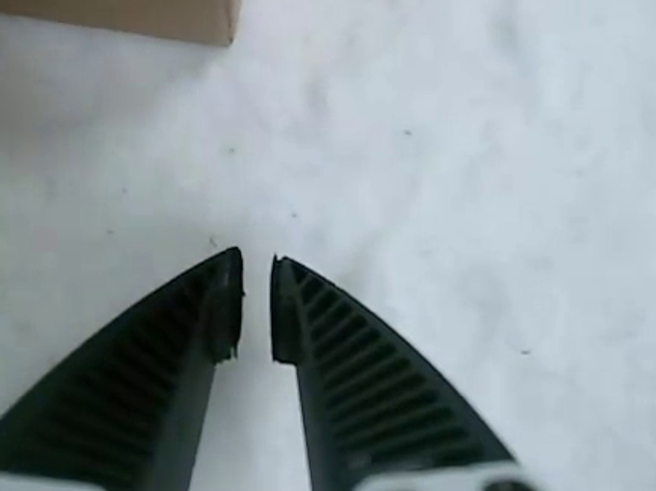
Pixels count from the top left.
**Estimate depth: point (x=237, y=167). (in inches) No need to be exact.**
Close to 6 in.

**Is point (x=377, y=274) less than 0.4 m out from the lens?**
Yes.

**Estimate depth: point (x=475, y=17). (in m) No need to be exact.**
0.15 m.

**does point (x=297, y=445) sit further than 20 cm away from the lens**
No.

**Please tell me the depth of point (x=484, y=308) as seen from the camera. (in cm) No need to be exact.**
Its depth is about 15 cm.

